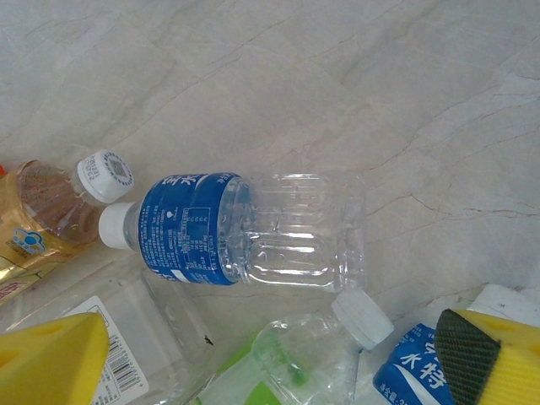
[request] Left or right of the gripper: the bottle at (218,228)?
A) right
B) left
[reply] B
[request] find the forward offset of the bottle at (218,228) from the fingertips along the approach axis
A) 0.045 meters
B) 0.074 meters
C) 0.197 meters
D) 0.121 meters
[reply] B
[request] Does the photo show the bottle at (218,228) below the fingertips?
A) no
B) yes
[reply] A
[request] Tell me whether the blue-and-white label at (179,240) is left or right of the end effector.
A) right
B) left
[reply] B
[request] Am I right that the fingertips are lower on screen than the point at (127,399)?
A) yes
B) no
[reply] B
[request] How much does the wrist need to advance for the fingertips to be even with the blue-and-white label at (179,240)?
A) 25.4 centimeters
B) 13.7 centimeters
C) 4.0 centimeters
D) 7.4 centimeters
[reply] D
